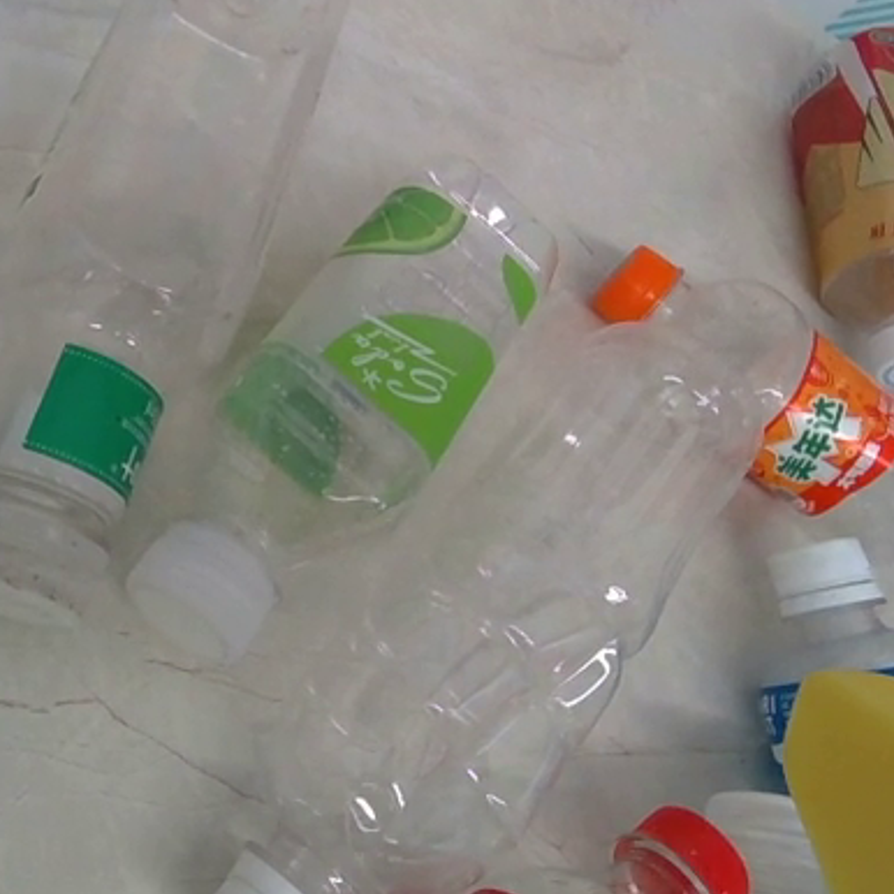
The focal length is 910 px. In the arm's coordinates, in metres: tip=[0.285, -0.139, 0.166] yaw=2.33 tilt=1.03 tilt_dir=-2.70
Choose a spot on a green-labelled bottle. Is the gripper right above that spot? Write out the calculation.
Green-labelled bottle: pixel (385, 364)
Spot straight below the gripper: (37, 803)
Gap right in the image ≈ 0.060 m
Gap up in the image ≈ 0.098 m
Image right, in the arm's axes = (cos(yaw), sin(yaw)) = (cos(2.33), sin(2.33)) = (-0.688, 0.725)
Image up, in the arm's axes = (-sin(yaw), cos(yaw)) = (-0.725, -0.688)
Move = gap right · image right + gap up · image up = 0.060 · (-0.688, 0.725) + 0.098 · (-0.725, -0.688) = (-0.112, -0.024) m
Goal = tip + move = (0.285, -0.139) + (-0.112, -0.024) = (0.173, -0.163) m
Distance to move = √((-0.112)² + (-0.024)²) = 0.115 m
Lined up (within 0.02 m)? 0.115 ≥ 0.02, so no
